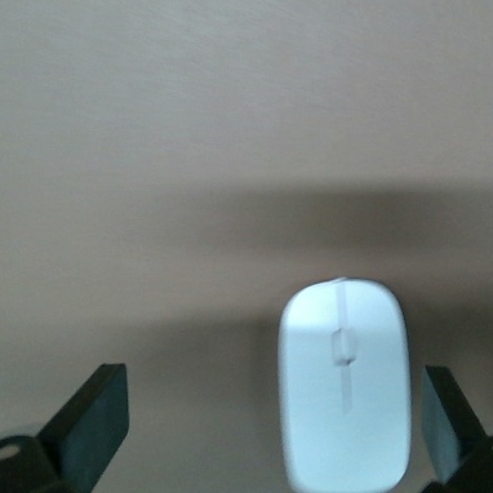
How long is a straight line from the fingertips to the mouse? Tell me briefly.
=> 0.075 meters in a straight line.
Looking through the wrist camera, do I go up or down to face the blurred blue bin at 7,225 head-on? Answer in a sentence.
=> This photo doesn't show any blurred blue bin.
